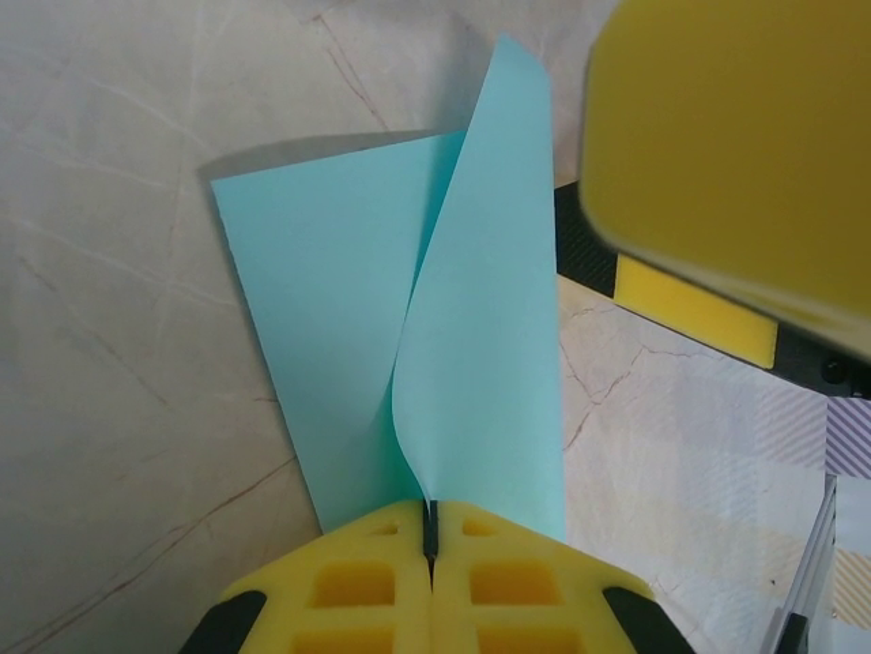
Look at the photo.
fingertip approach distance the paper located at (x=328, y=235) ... 1.1 cm
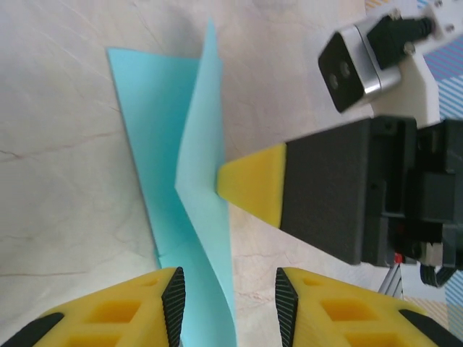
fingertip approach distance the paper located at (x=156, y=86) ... 8.4 cm
